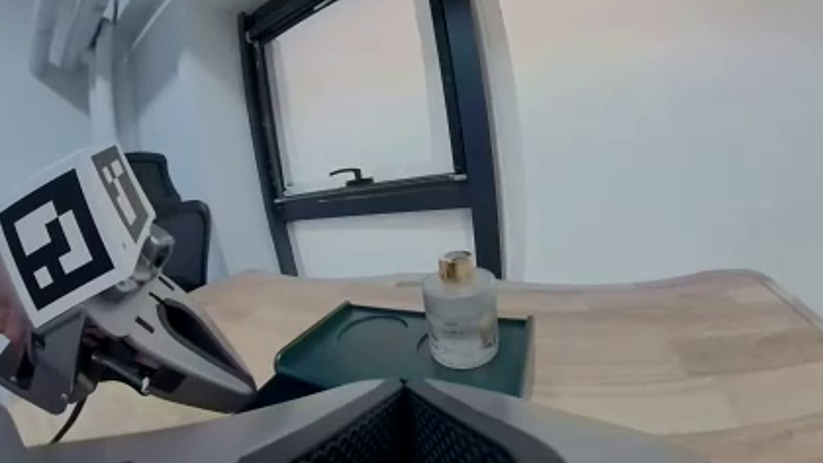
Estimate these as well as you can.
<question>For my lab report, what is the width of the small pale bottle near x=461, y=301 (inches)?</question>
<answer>I'd put it at 2 in.</answer>
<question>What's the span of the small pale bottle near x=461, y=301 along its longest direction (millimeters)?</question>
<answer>Roughly 100 mm at its longest.</answer>
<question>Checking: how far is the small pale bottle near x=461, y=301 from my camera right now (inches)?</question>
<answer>9 in or so.</answer>
